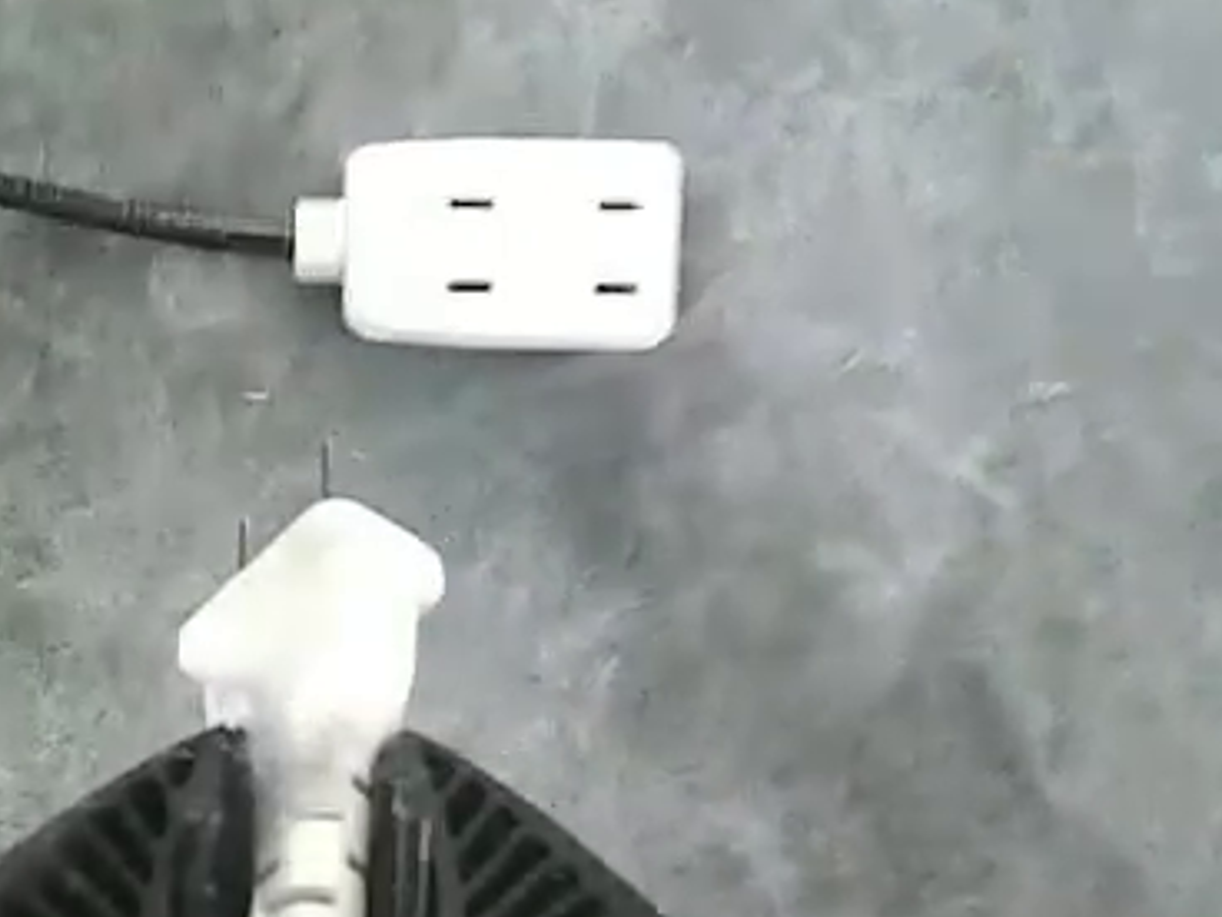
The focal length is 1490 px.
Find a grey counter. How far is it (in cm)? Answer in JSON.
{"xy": [991, 609], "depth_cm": 25.8}
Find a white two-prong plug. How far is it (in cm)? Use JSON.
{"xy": [317, 616], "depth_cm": 13.0}
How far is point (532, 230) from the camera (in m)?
0.222
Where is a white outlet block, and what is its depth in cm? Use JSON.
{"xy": [509, 244], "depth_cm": 22.2}
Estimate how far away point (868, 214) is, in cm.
25.0
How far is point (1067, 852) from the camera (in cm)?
26.4
